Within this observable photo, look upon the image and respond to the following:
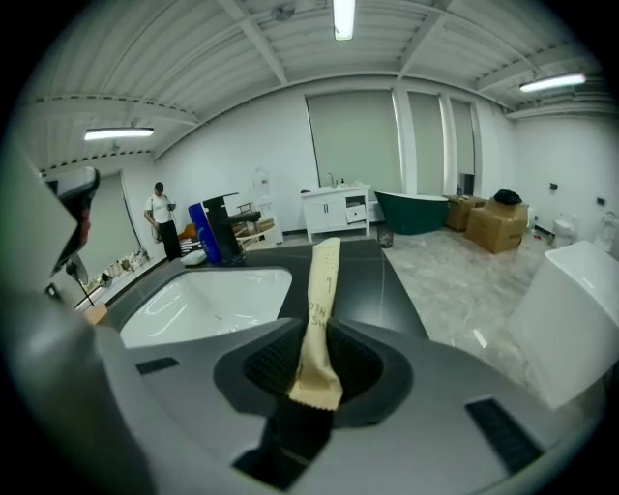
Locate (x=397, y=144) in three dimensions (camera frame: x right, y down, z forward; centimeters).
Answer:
(149.8, -181.4, 209.2)

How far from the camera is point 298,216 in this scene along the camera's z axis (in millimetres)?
2768

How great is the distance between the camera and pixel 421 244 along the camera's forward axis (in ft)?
5.767

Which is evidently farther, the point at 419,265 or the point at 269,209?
the point at 269,209

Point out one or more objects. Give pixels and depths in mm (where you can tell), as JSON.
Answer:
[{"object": "black sink counter", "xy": [389, 283], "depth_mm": 214}, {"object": "long tan paper packet", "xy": [322, 281]}, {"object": "white basin", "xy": [209, 300], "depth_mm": 256}]

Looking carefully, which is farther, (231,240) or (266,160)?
(266,160)

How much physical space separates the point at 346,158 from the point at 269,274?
2661 millimetres

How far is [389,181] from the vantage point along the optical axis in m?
2.381

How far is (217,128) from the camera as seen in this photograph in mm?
2171

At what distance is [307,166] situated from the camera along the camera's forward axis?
2.418 metres

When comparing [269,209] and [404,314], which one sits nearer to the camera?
[404,314]

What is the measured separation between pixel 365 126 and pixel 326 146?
2.577 ft

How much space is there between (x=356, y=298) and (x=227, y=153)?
341.7cm

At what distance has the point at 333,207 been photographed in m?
2.106

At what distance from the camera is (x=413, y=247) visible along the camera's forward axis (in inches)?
67.43

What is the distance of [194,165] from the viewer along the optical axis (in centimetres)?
251.1

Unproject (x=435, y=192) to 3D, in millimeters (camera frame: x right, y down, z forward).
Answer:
(2377, -1027, 2252)

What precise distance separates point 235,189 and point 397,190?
126.34 inches
